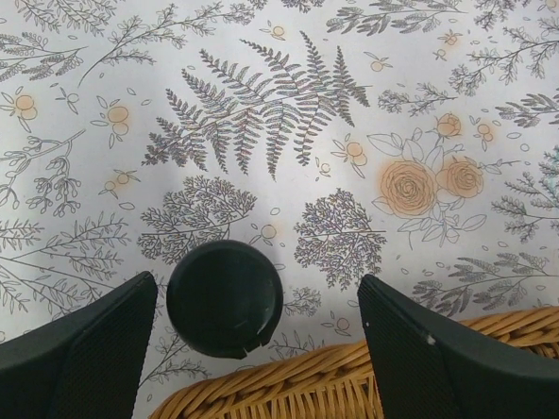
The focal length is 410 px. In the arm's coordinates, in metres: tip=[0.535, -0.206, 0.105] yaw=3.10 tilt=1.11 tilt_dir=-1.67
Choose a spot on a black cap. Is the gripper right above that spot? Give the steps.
Black cap: at (225, 285)
Going straight down, the gripper lands at: (258, 281)
Gap right in the picture ≈ -0.012 m
Gap up in the picture ≈ -0.002 m
Picture right, in the arm's axes = (cos(yaw), sin(yaw)) = (cos(3.10), sin(3.10)) = (-0.999, 0.042)
Picture up, in the arm's axes = (-sin(yaw), cos(yaw)) = (-0.042, -0.999)
Move = gap right × picture right + gap up × picture up = -0.012 × (-0.999, 0.042) + (-0.002) × (-0.042, -0.999) = (0.012, 0.001) m
Target = tip + move = (0.535, -0.206) + (0.012, 0.001) = (0.547, -0.205) m
Distance to move = √(0.012² + 0.001²) = 0.012 m
Lined up (within 0.02 m)? 0.012 < 0.02, so yes
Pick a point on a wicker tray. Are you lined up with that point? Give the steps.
Wicker tray: at (296, 405)
Going straight down, the gripper lands at: (258, 281)
Gap right in the picture ≈ 0.033 m
Gap up in the picture ≈ -0.060 m
Picture right, in the arm's axes = (cos(yaw), sin(yaw)) = (cos(3.10), sin(3.10)) = (-0.999, 0.042)
Picture up, in the arm's axes = (-sin(yaw), cos(yaw)) = (-0.042, -0.999)
Move = gap right × picture right + gap up × picture up = 0.033 × (-0.999, 0.042) + (-0.060) × (-0.042, -0.999) = (-0.030, 0.061) m
Target = tip + move = (0.535, -0.206) + (-0.030, 0.061) = (0.505, -0.145) m
Distance to move = √((-0.030)² + 0.061²) = 0.068 m
Lined up (within 0.02 m)? 0.068 ≥ 0.02, so no
